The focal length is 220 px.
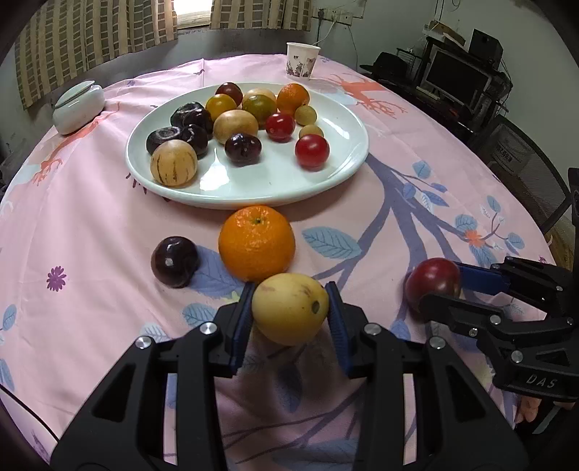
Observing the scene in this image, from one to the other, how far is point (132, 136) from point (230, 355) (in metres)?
0.227

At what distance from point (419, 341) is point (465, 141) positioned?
3.349ft

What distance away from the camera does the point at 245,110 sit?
8.69 inches

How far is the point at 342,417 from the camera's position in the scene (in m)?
0.089

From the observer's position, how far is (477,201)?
0.702ft

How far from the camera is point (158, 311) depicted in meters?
0.115

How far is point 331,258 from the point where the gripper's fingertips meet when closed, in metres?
0.042

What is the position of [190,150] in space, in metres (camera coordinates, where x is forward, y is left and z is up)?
(0.161, 0.081, 0.065)

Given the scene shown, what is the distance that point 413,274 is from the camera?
12.7 cm

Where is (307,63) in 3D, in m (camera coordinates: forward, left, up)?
(0.368, -0.039, 0.346)

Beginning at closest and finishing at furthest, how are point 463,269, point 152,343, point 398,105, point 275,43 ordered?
point 152,343
point 463,269
point 398,105
point 275,43

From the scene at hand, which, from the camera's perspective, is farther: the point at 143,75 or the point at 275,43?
the point at 275,43

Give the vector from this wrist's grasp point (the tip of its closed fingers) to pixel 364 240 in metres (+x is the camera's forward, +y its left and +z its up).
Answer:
(0.037, -0.059, 0.027)

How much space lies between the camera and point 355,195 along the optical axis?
7.76 inches

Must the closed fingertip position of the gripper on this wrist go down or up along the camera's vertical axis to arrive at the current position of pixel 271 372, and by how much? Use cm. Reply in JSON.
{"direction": "down", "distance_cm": 4.3}

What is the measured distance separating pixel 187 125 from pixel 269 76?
1.018 feet

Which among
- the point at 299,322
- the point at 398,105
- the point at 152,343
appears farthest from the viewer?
the point at 398,105

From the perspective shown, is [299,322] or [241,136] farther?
[241,136]

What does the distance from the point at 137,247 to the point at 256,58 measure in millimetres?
627

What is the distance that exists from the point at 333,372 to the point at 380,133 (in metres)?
0.299

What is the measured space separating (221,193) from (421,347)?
170mm

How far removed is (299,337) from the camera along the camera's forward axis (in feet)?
0.310

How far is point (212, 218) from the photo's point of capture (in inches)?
6.44

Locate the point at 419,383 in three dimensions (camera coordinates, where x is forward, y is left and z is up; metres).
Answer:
(0.057, -0.049, -0.057)

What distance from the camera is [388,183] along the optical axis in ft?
0.700

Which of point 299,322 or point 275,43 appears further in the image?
point 275,43

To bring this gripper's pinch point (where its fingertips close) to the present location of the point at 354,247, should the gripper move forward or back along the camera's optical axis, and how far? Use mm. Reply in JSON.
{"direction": "forward", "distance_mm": 32}
